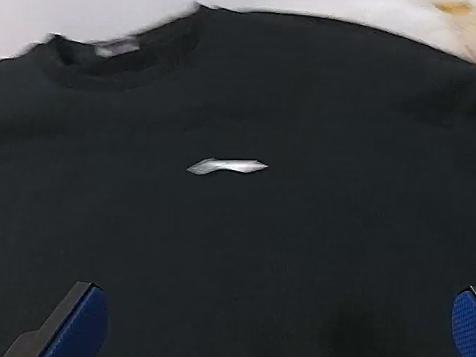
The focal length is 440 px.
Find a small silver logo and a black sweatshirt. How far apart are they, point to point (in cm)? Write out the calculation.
Small silver logo: pixel (228, 165), depth ≈ 27.7 cm
Black sweatshirt: pixel (243, 250), depth ≈ 22.4 cm
Offset in the image plane ≈ 4.6 cm
Depth offset = 27.7 − 22.4 = 5.3 cm
Total distance = √(offset in the image plane² + depth offset²) = √(4.6² + 5.3²) = 7.0 cm
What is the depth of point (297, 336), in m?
0.18
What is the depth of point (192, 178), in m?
0.27
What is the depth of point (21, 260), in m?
0.23
